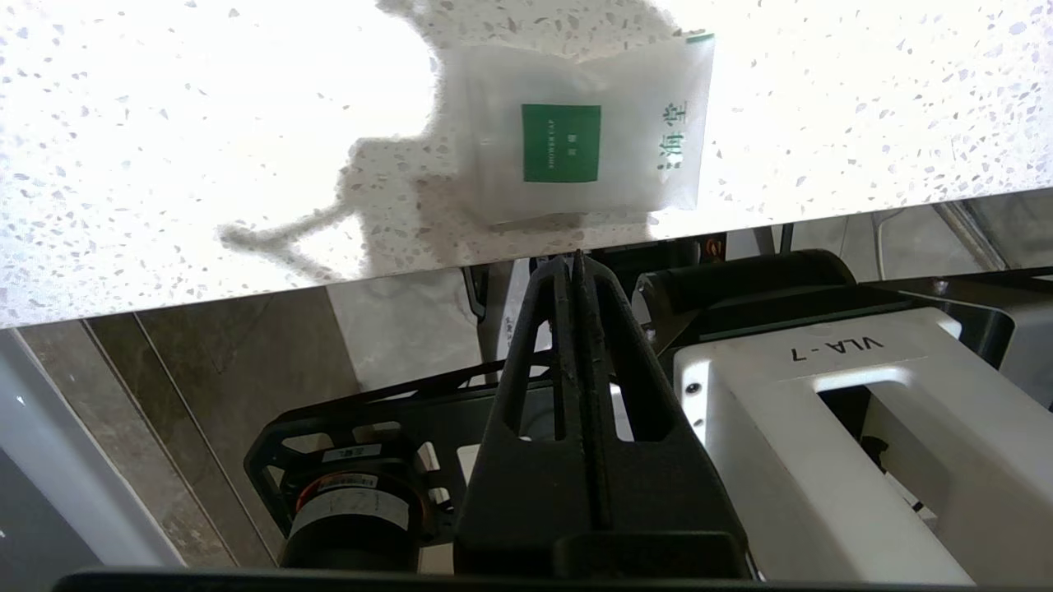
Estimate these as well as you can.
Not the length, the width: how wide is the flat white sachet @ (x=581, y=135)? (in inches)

Roughly 2.1 inches.

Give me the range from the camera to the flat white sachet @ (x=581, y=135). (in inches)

Roughly 7.6 inches.

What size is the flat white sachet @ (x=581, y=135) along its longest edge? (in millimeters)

Roughly 90 millimeters.

